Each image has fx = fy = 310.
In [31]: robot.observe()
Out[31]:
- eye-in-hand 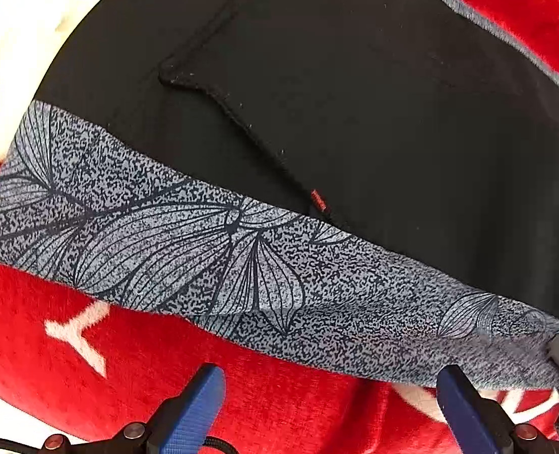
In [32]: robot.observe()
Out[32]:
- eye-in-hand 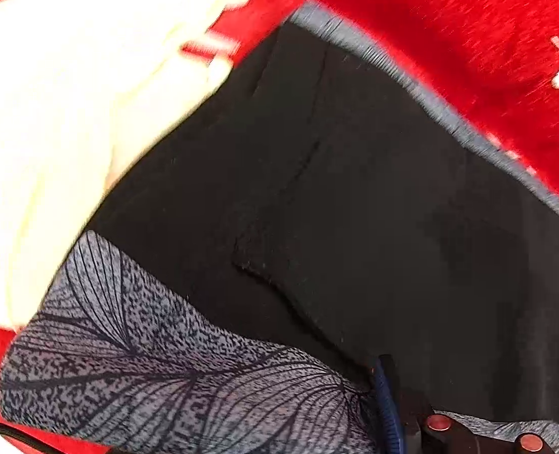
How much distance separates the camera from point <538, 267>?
24.7 centimetres

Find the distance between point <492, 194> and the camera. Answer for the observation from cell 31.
15.7 centimetres

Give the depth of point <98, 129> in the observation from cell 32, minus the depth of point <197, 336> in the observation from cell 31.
3.5 centimetres

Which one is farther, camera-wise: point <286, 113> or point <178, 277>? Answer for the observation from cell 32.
point <286, 113>

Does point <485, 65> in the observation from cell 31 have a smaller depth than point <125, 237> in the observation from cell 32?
nope

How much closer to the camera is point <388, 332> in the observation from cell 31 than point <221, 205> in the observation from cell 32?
4.1 centimetres

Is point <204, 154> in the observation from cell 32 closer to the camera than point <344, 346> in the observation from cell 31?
nope

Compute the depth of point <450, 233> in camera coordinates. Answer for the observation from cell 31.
14.6 centimetres

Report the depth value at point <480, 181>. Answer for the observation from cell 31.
15.7 centimetres

